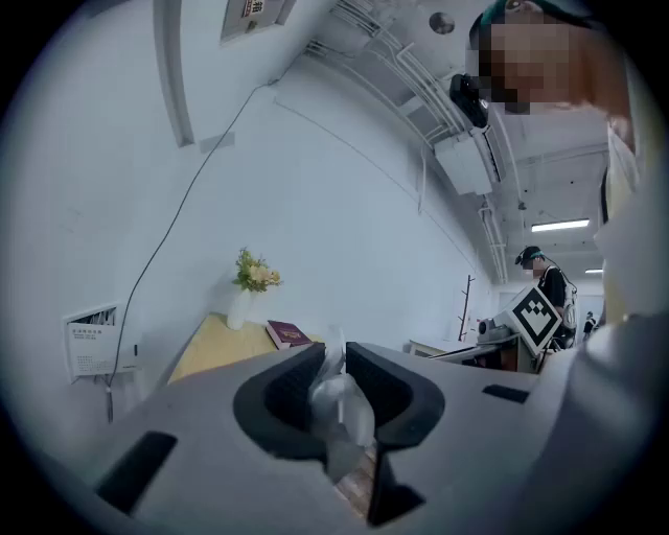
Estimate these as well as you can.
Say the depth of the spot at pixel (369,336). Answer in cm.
It's about 108.8 centimeters away.
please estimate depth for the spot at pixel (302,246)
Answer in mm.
I'd say 869 millimeters.
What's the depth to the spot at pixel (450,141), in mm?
Estimated at 1368 millimeters.
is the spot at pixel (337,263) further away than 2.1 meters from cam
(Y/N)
N.
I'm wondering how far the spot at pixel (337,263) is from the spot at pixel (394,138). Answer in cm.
It's about 162.3 centimeters.
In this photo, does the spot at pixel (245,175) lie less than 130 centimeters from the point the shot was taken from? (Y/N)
Y.
